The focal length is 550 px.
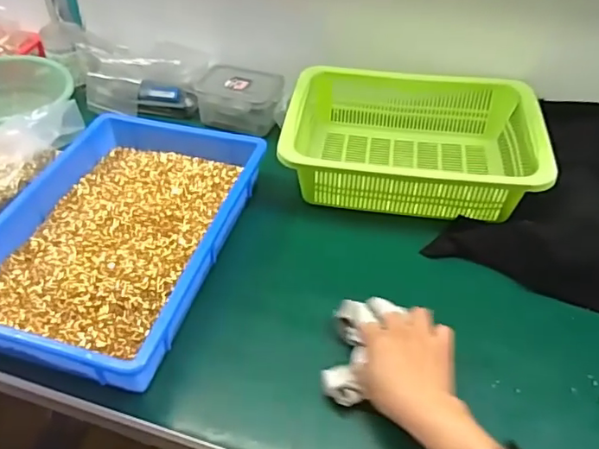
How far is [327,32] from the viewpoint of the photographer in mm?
1033

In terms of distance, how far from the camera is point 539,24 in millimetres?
940

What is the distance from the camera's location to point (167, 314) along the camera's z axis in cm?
51.5

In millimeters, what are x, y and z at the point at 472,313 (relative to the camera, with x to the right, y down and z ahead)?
(183, 94, 591)

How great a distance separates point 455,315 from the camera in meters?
0.59

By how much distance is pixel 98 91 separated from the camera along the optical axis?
2.836ft

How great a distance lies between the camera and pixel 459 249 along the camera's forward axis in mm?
660

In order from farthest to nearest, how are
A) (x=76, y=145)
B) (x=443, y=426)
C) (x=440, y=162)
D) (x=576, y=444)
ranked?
(x=440, y=162) > (x=76, y=145) > (x=576, y=444) > (x=443, y=426)

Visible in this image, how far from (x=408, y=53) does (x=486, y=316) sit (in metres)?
0.62

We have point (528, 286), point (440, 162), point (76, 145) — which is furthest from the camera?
point (440, 162)

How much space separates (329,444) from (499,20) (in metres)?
0.80

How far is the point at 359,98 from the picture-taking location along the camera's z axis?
83.5 cm

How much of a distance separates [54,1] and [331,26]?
0.48 m

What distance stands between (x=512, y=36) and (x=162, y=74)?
23.78 inches

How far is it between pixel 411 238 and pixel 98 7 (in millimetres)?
624

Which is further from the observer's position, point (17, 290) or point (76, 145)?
point (76, 145)

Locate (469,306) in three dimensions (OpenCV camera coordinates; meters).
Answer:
(0.183, 0.088, 0.599)

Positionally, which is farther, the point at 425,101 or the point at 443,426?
the point at 425,101

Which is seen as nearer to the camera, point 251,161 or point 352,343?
point 352,343

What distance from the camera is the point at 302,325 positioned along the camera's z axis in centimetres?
57.8

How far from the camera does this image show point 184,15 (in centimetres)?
92.6

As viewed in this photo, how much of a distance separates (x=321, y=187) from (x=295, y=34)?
450 millimetres

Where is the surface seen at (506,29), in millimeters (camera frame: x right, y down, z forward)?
(359, -338, 974)
